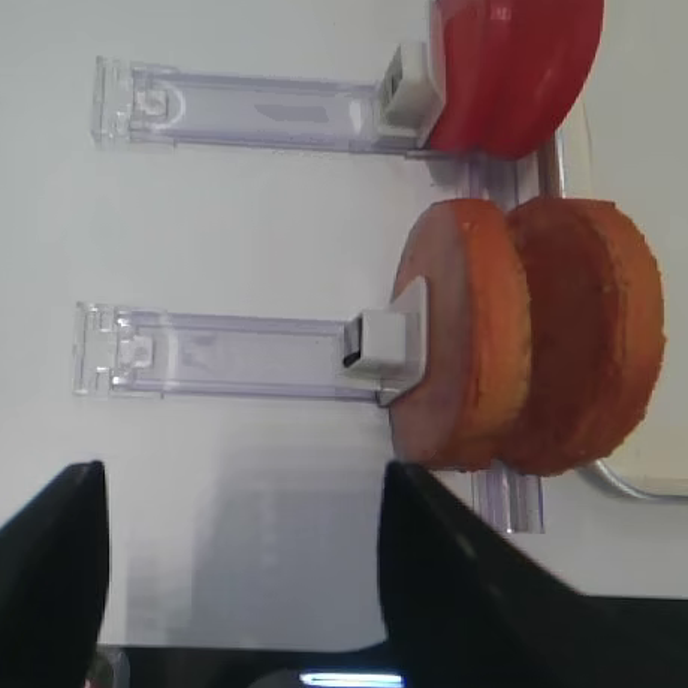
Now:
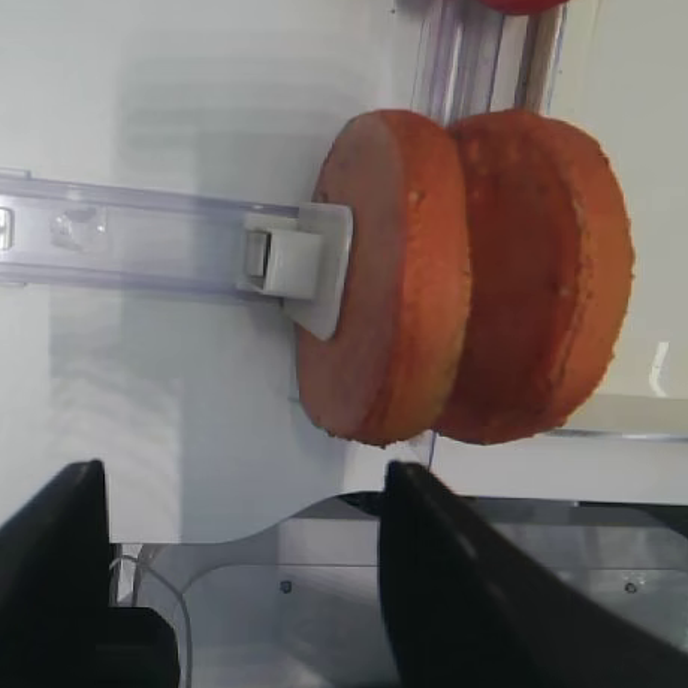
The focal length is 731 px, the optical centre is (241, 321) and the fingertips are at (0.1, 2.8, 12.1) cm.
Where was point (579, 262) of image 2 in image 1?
[611, 262]
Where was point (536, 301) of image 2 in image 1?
[587, 308]
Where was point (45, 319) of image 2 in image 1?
[178, 424]
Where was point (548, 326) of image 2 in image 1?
[601, 320]
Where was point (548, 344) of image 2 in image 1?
[606, 334]
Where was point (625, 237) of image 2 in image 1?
[643, 244]
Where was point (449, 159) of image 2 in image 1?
[489, 206]
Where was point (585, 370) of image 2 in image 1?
[643, 349]
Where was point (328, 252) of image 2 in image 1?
[411, 322]
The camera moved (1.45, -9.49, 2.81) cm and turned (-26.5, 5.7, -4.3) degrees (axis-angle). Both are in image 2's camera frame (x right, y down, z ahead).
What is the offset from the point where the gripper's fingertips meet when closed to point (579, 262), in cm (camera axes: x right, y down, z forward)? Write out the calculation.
Match in image 1: (611, 262)
Lens distortion: small
Corrected for the turn = (611, 262) rotated by (26.5, -5.7, 4.3) degrees = (587, -76)
Shift in y = -76 − 262 = -338 px
Pixels from centre = -76 − 321 = -397 px
Depth = (focal length × move down − pixels from centre × move ahead) / shift = (731 × (-9.49) − (-397) × 2.81) / (-338) = (-6937.19 − (-1115.57)) / (-338) = -5821.62 / (-338) = 17.2 cm
Right of the camera = (x − centre x) × depth / focal length = (579 − 241) × 17.2 / 731 = 8.0 cm
Down from the camera = (y − centre y) × depth / focal length = (262 − 321) × 17.2 / 731 = -1.4 cm
Offset = (right, down, depth) − fingertips = (8.0, -1.4, 17.2) − (0.1, 2.8, 12.1) = (7.9, -4.2, 5.1) cm
Between the fingers? no
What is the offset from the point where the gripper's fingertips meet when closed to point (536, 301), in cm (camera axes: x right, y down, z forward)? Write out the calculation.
Match in image 1: (587, 308)
Lens distortion: small
Corrected for the turn = (587, 308) rotated by (26.5, -5.7, 4.3) degrees = (548, -24)
Shift in y = -24 − 301 = -325 px
Pixels from centre = -24 − 321 = -345 px
Depth = (focal length × move down − pixels from centre × move ahead) / shift = (731 × (-9.49) − (-345) × 2.81) / (-325) = (-6937.19 − (-969.45)) / (-325) = -5967.74 / (-325) = 18.4 cm
Right of the camera = (x − centre x) × depth / focal length = (536 − 241) × 18.4 / 731 = 7.4 cm
Down from the camera = (y − centre y) × depth / focal length = (301 − 321) × 18.4 / 731 = -0.5 cm
Offset = (right, down, depth) − fingertips = (7.4, -0.5, 18.4) − (0.1, 2.8, 12.1) = (7.3, -3.3, 6.3) cm
Between the fingers? no
